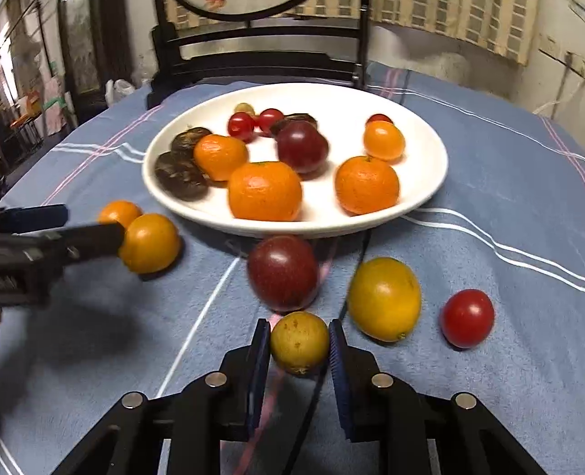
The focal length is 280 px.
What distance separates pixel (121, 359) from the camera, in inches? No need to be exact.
5 in.

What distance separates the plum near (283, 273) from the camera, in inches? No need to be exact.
5 in.

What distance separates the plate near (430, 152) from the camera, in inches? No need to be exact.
8 in.

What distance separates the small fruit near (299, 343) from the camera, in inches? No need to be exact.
4 in.

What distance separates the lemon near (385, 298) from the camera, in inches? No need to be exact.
5 in.

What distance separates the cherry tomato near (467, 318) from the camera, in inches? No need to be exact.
4 in.

